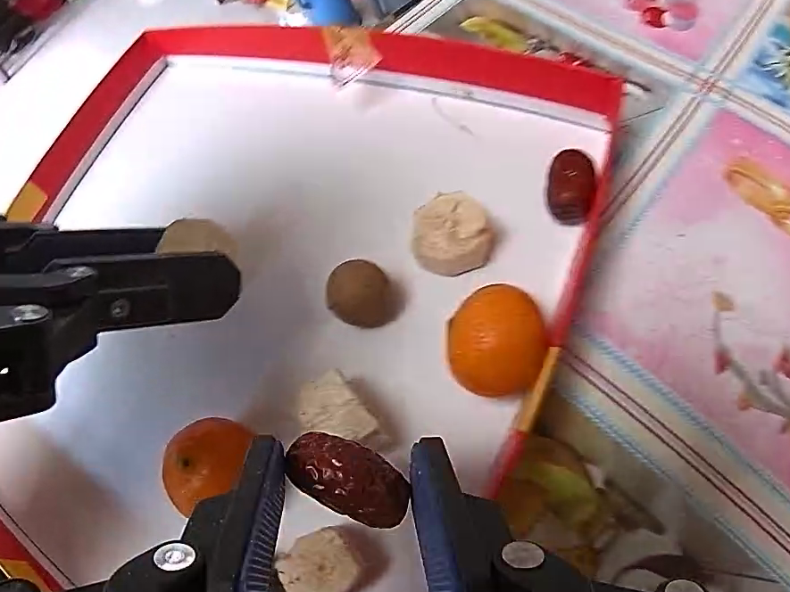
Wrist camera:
If a depth map placed the brown round fruit at (361, 291) at the distance where the dark red date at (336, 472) really is, would the mapped distance for the brown round fruit at (361, 291) be too low or too high?
1: too high 2: too low
Answer: 2: too low
Suppose a coordinate system puts the orange at (494, 331) at a lower x than the brown round fruit at (361, 291). Toward which image side, left or right, does x increase?
1: right 2: left
Answer: 2: left
To crop the dark red date out of the photo while keeping the orange at (494, 331), which edge should you trim from: top or bottom?
1: top 2: bottom
Answer: 2: bottom
If the gripper traveled in a straight line from the camera to each object, which trip would be shorter, the dark red date or the brown round fruit at (361, 291)?
1: the brown round fruit 2: the dark red date
Answer: 2: the dark red date
If this photo is mirrored horizontally, which side of the brown round fruit at (361, 291) will the orange at (494, 331) be on, right or left?
1: left 2: right
Answer: 1: left
